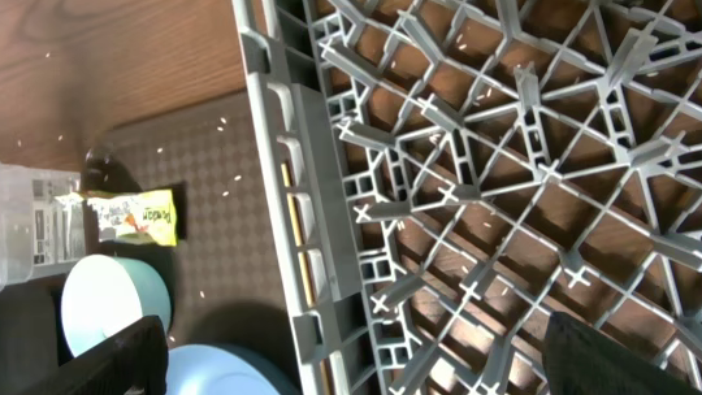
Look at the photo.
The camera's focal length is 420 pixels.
farther from camera (point <419, 139> vs point <583, 367>) = point <419, 139>
depth reading for point <542, 137> = 27.7cm
3D distance between point <701, 346> and point <583, 367> = 18.3cm
distance from camera to point <701, 346> = 20.8cm
point <129, 17> z-depth = 47.2cm
